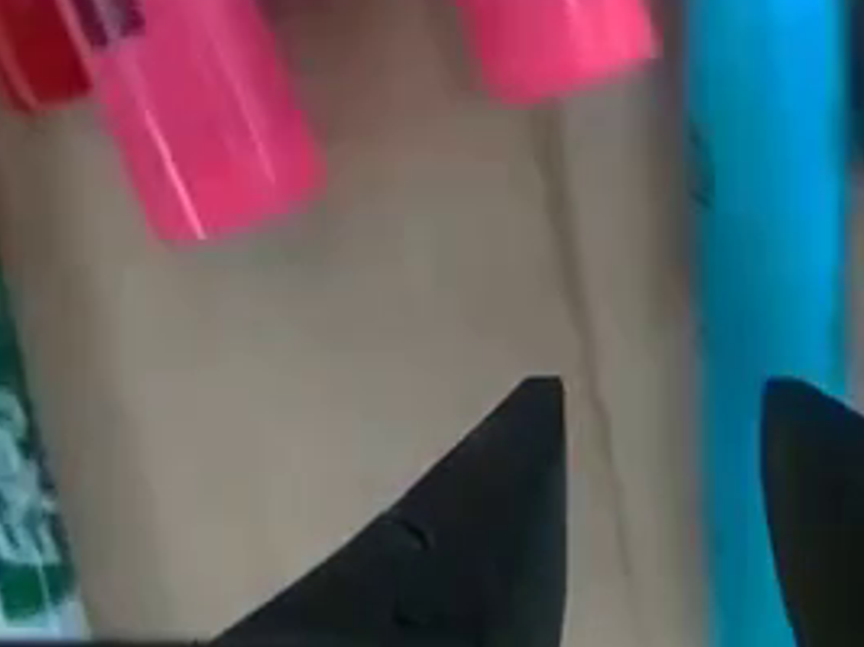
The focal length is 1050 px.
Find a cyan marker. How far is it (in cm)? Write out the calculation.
Location: (771, 198)
Edges: (698, 201), (846, 199)
Size in pixels = √((846 - 698)² + (201 - 199)²) = 148 px
Actual size ≈ 1.6 cm
Distance from the camera = focal length · actual size / size in pixels = 1050 · 1.6 / 148 = 11.4 cm
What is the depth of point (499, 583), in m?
0.064
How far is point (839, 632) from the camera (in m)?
0.083
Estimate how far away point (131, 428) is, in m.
0.121
